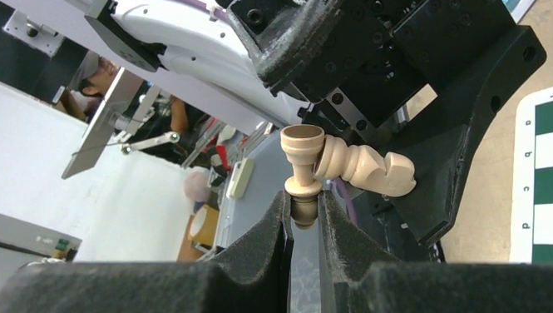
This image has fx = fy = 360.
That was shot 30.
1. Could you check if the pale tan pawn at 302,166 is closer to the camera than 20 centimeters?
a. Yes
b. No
a.
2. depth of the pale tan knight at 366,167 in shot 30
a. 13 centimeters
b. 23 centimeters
a.
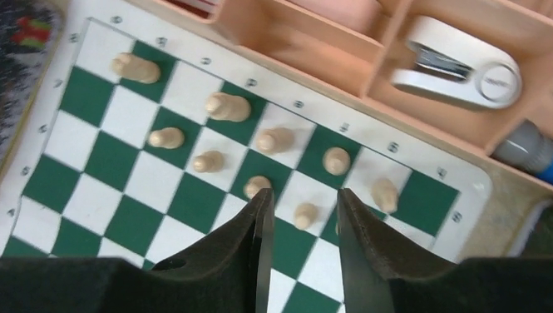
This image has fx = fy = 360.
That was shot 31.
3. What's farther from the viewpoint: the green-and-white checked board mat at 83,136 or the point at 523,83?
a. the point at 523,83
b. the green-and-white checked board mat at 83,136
b.
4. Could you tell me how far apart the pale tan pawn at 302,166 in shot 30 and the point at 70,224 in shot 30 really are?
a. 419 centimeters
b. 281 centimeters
b.
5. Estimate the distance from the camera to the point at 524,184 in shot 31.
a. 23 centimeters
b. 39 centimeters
a.
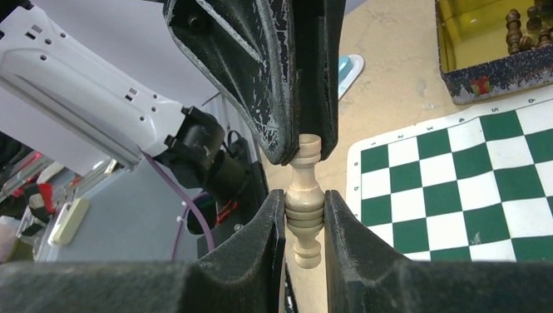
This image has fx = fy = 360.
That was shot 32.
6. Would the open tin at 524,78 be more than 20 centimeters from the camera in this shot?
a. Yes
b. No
a.
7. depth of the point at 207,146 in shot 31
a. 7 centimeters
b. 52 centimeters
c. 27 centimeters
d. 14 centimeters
c.
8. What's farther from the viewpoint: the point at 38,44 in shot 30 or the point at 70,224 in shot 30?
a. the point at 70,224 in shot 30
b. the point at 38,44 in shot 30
a.
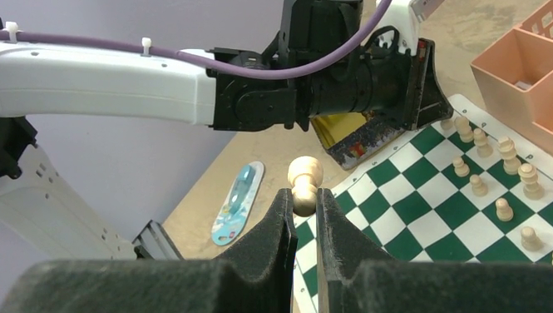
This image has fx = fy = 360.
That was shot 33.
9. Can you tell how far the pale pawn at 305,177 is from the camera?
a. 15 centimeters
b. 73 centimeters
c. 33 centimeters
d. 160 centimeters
a.
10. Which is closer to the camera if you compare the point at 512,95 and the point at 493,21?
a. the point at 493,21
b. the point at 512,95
b.
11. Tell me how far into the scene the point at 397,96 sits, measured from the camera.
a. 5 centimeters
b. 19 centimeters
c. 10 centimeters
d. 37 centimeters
d.
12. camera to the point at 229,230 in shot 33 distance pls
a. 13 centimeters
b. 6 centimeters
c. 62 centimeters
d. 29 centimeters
c.
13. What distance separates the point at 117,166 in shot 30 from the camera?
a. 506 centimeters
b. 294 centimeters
b.
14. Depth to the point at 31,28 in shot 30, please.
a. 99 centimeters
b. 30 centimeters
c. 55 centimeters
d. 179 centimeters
a.
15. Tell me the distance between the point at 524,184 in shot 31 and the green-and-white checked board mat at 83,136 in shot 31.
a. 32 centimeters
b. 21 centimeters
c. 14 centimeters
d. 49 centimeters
a.
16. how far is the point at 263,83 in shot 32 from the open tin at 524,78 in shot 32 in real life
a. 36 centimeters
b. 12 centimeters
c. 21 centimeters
a.
